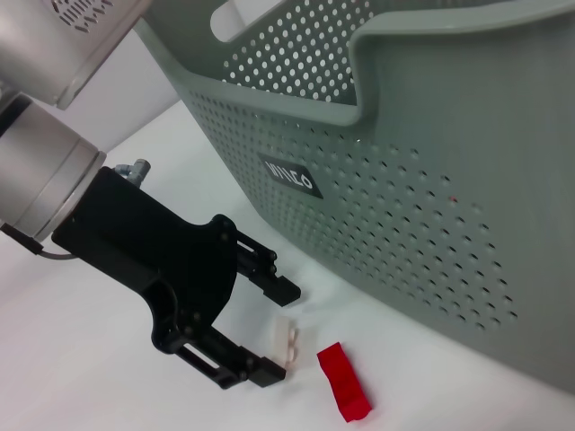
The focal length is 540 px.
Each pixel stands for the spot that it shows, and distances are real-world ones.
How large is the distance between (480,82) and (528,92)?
1.3 cm

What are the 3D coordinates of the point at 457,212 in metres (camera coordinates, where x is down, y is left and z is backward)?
(-0.002, -0.061, -0.201)

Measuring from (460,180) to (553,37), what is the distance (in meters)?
0.069

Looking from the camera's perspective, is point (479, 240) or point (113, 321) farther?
point (113, 321)

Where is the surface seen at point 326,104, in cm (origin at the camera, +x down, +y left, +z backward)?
(-4.5, -1.3, -21.7)

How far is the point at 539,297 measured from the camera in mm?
201

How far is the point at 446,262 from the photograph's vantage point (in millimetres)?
233

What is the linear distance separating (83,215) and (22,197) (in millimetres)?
26

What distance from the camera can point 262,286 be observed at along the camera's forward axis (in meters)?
0.356

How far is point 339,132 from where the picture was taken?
0.736ft

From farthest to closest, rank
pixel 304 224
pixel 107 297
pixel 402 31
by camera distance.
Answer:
pixel 107 297
pixel 304 224
pixel 402 31

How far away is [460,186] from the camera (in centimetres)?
18.9

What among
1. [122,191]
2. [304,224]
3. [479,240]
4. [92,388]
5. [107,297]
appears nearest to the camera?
[479,240]

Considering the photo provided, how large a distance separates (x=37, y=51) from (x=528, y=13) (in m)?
0.191

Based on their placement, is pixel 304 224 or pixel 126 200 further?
pixel 304 224

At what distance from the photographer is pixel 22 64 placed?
227 mm

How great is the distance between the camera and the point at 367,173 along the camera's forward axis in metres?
0.231

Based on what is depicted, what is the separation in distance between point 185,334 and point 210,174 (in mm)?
323

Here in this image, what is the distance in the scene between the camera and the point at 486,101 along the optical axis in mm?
151

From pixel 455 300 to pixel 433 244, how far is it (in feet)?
0.115

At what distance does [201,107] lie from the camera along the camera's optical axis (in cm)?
36.0

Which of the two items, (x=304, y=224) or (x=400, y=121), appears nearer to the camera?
(x=400, y=121)

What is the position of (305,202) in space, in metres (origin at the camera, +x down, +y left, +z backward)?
(-0.009, -0.007, -0.311)
